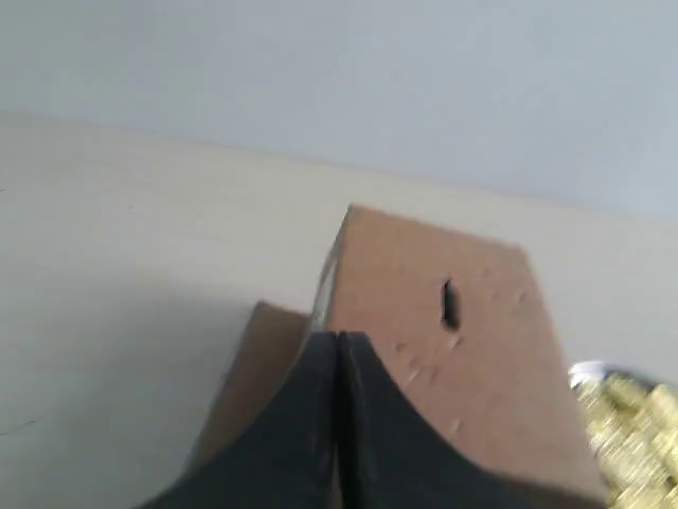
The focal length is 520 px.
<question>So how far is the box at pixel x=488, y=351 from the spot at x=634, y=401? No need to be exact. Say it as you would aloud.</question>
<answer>twenty-two centimetres</answer>
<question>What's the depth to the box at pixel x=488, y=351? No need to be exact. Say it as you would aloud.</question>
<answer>twenty-eight centimetres</answer>
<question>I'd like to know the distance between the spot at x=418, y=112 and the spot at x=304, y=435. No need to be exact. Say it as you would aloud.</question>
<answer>sixty-one centimetres</answer>
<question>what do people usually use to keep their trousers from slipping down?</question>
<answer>a belt</answer>
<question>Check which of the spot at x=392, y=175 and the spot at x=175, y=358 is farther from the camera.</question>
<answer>the spot at x=392, y=175</answer>
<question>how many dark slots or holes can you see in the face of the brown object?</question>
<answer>there's one dark slot.</answer>
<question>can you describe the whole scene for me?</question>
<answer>a blurry view over a pale surface with a large brown, box-like object tilted in the middle. a dark gripper pokes in from the bottom, and at the right edge there's a rounded container holding yellowish pieces. the background at the top is a plain bluish grey.</answer>
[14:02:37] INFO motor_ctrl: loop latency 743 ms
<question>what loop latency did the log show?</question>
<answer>743 ms</answer>
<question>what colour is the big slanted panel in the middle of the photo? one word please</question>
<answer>brown</answer>
